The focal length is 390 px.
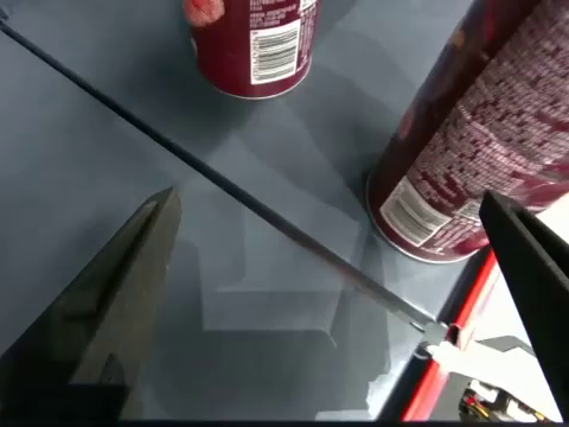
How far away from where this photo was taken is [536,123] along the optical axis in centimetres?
10.1

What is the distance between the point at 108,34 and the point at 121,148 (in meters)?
0.078

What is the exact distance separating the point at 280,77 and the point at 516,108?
131 mm

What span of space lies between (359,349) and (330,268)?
0.038 meters

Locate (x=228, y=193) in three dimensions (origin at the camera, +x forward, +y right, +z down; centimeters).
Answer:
(19.8, -2.8, -0.9)

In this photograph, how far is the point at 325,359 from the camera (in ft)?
0.544

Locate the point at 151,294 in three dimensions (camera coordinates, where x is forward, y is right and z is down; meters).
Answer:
(0.100, -0.034, 0.021)

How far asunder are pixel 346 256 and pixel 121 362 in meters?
0.121

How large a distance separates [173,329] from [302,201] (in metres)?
0.084

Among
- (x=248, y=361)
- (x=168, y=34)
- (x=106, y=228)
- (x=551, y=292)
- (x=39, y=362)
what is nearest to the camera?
(x=39, y=362)

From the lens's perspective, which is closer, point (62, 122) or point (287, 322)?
point (287, 322)

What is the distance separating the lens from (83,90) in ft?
0.721

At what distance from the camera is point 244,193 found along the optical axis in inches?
7.80

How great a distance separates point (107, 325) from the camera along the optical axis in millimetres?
78

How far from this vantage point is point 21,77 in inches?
8.67

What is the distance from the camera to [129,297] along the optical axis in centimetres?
8.8

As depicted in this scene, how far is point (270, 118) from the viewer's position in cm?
21.5

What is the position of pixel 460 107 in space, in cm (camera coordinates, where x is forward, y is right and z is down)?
(11.6, 5.3, -3.2)

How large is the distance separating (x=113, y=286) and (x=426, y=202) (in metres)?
0.114

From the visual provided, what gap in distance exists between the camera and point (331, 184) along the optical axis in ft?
0.658

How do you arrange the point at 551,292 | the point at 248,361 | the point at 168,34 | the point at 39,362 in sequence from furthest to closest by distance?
1. the point at 168,34
2. the point at 248,361
3. the point at 551,292
4. the point at 39,362

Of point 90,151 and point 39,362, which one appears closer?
point 39,362
